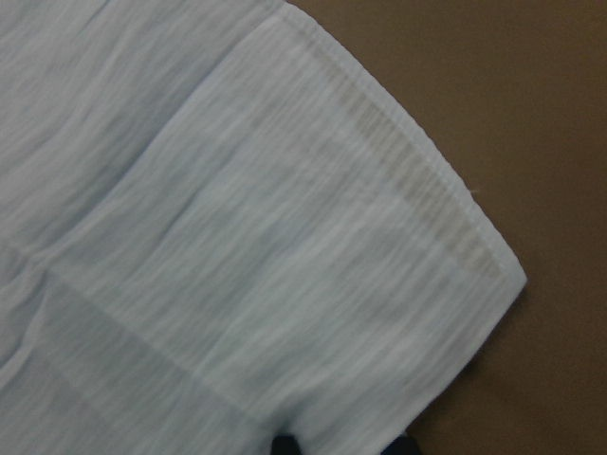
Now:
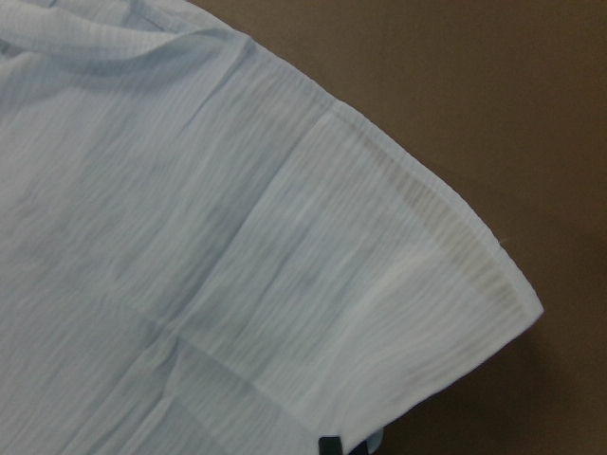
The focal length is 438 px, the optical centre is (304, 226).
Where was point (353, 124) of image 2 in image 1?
[302, 31]
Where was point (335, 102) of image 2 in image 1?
[283, 5]
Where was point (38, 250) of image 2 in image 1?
out of view
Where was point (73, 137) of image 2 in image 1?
out of view
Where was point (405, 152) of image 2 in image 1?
[363, 67]
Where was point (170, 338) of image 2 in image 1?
[38, 274]
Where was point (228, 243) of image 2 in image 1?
[130, 160]
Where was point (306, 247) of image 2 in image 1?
[229, 172]
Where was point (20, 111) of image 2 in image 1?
out of view
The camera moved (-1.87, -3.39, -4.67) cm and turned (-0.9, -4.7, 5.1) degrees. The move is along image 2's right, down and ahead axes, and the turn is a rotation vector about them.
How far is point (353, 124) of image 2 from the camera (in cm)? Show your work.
In image 1: (302, 31)
Lens distortion: small
Without the rotation = (302, 31) rotated by (0.9, 4.7, -5.1) degrees = (320, 22)
Parallax in y = 22 − 124 = -102 px
Pixels from centre = 22 − 226 = -204 px
Depth = (focal length × move down − pixels from centre × move ahead) / parallax = (438 × (-3.39) − (-204) × (-4.67)) / (-102) = (-1484.82 − 952.68) / (-102) = -2437.5 / (-102) = 23.9 cm
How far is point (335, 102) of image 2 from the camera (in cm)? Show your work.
In image 1: (283, 5)
Lens distortion: small
Without the rotation = (283, 5) rotated by (0.9, 4.7, -5.1) degrees = (299, -2)
Parallax in y = -2 − 102 = -104 px
Pixels from centre = -2 − 226 = -228 px
Depth = (focal length × move down − pixels from centre × move ahead) / parallax = (438 × (-3.39) − (-228) × (-4.67)) / (-104) = (-1484.82 − 1064.76) / (-104) = -2549.58 / (-104) = 24.5 cm
